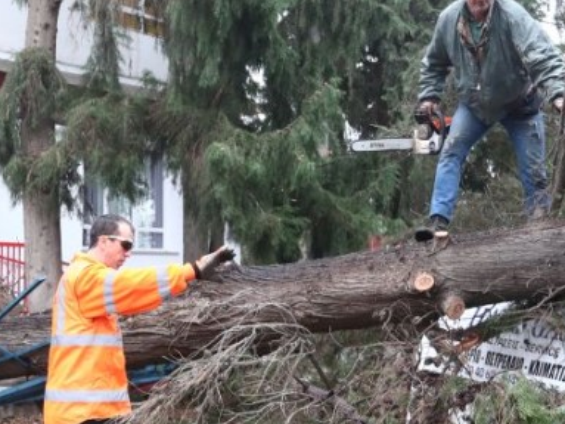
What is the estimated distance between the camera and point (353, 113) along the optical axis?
11570 millimetres

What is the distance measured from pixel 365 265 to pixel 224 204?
363cm

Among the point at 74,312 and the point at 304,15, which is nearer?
the point at 74,312

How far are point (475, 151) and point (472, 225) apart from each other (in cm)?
117

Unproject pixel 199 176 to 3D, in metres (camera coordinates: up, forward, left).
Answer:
(0.30, 9.01, 0.70)

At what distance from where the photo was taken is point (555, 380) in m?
4.83

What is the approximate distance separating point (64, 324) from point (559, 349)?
2188 mm

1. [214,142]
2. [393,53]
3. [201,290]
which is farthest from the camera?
[393,53]

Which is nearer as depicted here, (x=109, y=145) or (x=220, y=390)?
(x=220, y=390)

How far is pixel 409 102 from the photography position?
10.5m

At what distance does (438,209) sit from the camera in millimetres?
5444

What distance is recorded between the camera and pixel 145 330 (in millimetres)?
5690

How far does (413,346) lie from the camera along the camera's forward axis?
457 centimetres

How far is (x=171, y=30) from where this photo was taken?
361 inches

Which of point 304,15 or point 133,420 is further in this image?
point 304,15

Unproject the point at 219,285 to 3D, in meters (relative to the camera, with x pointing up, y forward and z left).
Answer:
(-0.37, 5.46, 0.32)

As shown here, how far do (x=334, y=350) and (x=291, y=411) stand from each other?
99 centimetres

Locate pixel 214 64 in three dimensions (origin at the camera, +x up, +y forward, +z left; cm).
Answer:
(125, 911, 58)

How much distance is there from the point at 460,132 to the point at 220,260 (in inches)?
68.8

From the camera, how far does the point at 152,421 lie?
444 cm

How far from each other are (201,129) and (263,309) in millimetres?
4370

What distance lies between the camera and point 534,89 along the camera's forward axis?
544cm

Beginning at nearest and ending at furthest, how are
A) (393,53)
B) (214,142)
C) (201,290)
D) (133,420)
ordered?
(133,420)
(201,290)
(214,142)
(393,53)
